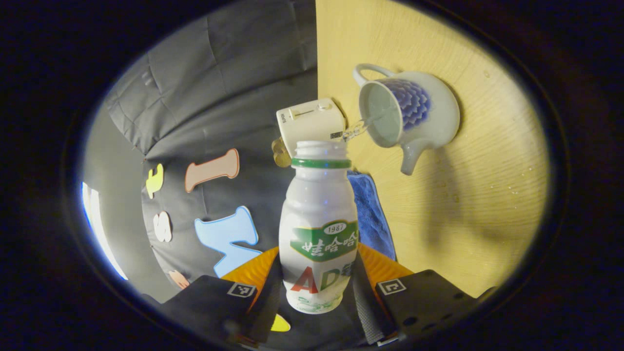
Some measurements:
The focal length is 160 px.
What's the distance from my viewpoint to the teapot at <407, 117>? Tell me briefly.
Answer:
85 millimetres, roughly.
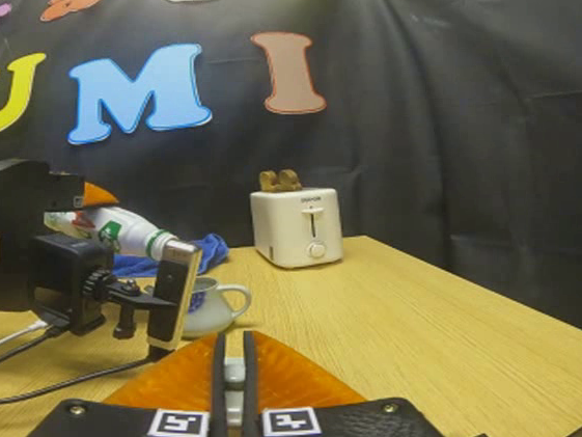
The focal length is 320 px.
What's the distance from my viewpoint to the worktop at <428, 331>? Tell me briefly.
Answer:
280 millimetres, roughly.
